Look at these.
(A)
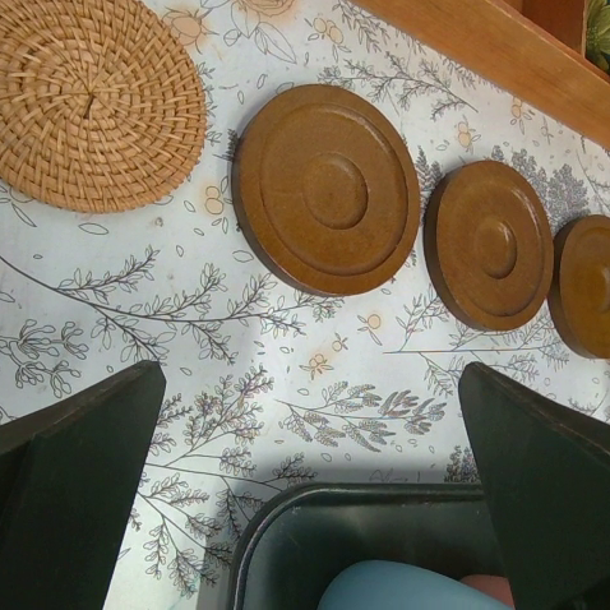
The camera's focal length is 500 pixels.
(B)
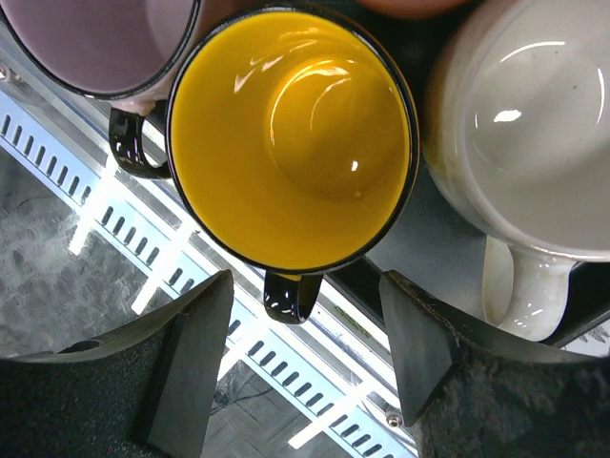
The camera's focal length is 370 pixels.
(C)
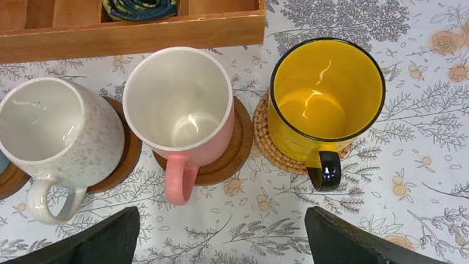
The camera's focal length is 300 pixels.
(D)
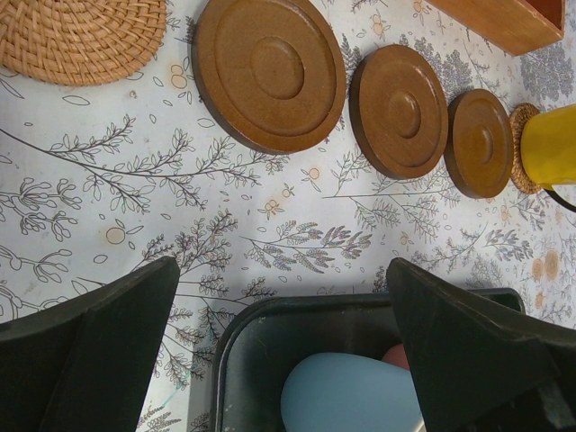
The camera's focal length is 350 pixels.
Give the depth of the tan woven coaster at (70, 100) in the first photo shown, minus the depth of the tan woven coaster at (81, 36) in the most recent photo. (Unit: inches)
1.2
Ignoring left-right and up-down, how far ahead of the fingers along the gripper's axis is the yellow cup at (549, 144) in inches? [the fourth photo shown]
8.3
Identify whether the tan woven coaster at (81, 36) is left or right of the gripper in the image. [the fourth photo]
left
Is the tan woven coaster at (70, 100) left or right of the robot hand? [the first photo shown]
left
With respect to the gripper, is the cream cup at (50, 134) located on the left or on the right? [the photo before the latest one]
left
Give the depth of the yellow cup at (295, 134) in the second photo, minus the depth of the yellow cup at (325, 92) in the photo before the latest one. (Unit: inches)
-4.6
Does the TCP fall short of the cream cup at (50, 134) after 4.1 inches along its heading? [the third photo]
yes
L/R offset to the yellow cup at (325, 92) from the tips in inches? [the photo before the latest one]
4.1 to the right
